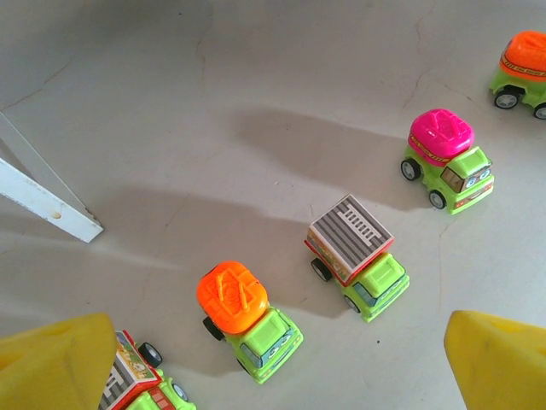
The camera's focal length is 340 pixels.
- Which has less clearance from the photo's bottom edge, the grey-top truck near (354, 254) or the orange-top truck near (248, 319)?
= the orange-top truck
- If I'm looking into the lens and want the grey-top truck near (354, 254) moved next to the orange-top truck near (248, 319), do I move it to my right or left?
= right
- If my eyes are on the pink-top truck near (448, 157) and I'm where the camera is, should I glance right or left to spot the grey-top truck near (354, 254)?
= left
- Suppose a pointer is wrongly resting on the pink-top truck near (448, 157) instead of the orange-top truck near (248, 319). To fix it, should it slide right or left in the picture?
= left
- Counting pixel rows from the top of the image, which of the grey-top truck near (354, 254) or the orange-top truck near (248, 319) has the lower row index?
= the grey-top truck
